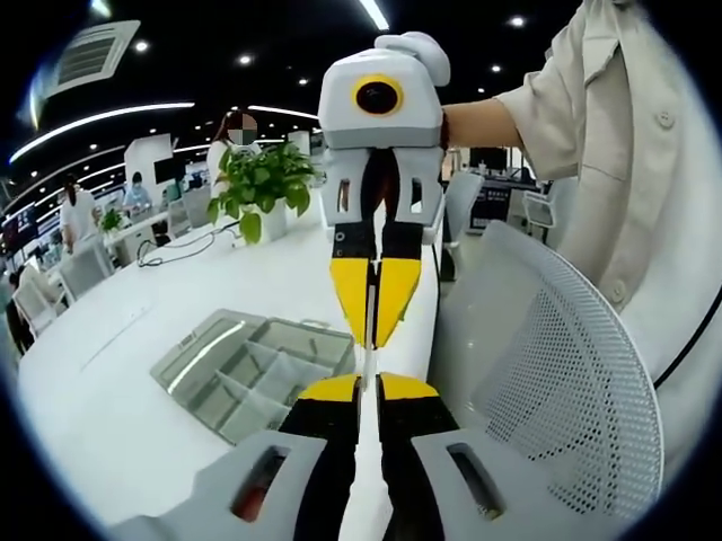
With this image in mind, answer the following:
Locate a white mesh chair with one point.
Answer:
[564,384]

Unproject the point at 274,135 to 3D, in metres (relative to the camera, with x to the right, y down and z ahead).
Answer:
(-2.287, -3.310, 4.913)

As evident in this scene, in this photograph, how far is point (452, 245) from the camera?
1125 millimetres

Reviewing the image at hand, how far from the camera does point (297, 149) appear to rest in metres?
0.659

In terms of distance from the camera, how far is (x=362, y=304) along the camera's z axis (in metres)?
0.117

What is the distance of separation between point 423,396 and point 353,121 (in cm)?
14.6

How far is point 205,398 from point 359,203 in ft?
0.762

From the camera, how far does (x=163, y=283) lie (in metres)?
0.471

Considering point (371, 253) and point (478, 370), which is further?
point (478, 370)

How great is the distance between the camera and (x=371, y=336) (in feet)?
0.379

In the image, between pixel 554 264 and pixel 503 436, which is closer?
pixel 503 436

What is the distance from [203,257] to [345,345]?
2.055ft

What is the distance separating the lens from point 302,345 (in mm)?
268

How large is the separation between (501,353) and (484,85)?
18.050ft

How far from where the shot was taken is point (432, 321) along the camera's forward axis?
326 millimetres

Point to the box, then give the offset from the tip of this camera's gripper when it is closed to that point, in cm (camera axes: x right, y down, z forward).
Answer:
[216, 355], offset (-18.8, 4.7, 11.9)

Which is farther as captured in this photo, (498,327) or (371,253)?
(498,327)

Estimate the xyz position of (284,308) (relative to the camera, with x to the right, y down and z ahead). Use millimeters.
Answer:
(-136, 65, 374)

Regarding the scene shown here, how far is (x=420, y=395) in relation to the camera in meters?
0.081
